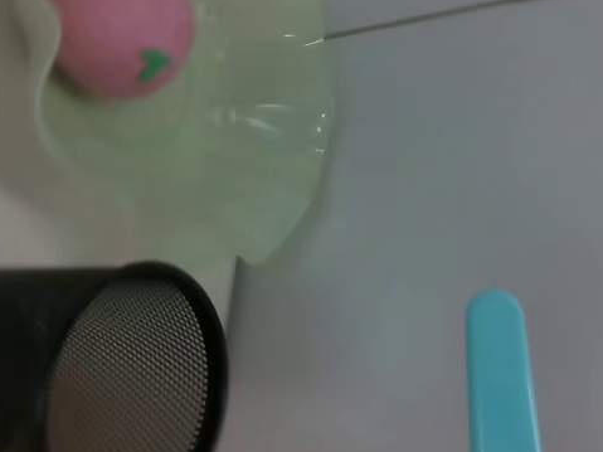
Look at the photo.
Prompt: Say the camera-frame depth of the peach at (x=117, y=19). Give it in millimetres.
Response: 312 millimetres.

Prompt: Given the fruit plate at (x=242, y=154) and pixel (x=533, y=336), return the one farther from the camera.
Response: The fruit plate at (x=242, y=154).

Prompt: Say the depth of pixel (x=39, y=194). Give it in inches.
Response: 13.2 inches.

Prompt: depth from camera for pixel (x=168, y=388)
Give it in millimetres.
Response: 272 millimetres.

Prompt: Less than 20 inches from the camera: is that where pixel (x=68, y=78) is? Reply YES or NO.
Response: YES.

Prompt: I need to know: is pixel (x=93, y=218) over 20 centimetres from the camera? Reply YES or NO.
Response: YES.

